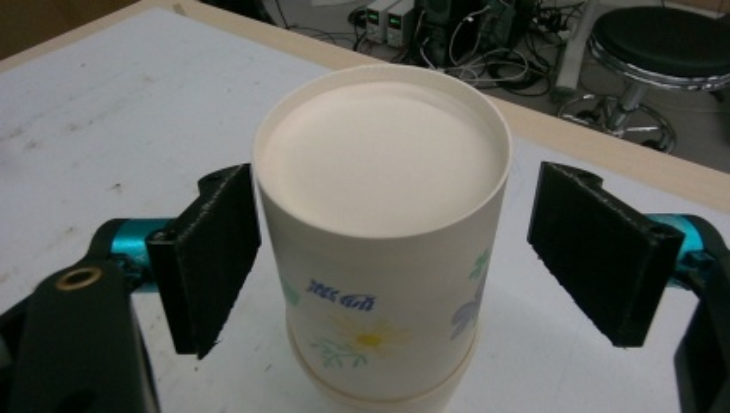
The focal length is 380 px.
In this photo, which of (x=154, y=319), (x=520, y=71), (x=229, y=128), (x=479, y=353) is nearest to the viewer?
(x=479, y=353)

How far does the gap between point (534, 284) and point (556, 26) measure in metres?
1.827

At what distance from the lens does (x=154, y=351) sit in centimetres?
23.5

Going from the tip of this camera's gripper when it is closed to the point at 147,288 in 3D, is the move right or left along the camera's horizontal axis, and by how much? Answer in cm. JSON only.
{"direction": "left", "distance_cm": 5.3}

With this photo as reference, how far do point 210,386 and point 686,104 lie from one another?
1.836 m

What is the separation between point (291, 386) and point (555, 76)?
1650 millimetres

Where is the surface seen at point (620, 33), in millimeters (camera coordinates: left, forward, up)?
(-589, 854, 397)

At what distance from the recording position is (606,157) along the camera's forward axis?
328mm

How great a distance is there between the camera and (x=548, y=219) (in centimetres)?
10.4

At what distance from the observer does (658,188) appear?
30.3 cm

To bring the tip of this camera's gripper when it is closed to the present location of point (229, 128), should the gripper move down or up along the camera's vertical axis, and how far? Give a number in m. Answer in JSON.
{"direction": "up", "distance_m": 0.084}

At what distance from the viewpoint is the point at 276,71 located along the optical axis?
17.18 inches

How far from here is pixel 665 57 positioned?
2.574 ft

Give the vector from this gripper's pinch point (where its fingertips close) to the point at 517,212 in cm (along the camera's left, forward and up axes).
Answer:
(-11.0, 17.9, 0.1)

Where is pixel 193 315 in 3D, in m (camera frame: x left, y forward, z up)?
(0.034, 0.074, -0.022)

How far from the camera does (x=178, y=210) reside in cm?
30.8

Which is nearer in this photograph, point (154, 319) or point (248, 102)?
point (154, 319)

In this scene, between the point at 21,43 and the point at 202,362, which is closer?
the point at 202,362

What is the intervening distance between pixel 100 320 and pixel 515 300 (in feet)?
0.792

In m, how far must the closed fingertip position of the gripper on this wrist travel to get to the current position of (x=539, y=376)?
0.168

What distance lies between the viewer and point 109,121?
39.0 cm

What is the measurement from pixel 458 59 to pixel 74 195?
1567mm

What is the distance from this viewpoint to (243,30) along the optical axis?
52.7 centimetres

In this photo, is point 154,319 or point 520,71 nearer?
point 154,319

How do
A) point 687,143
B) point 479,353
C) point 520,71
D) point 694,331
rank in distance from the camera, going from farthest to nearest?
point 520,71, point 687,143, point 479,353, point 694,331

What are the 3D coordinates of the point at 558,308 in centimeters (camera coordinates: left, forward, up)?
(-12.6, 24.2, -6.7)

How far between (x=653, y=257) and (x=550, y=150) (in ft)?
0.951
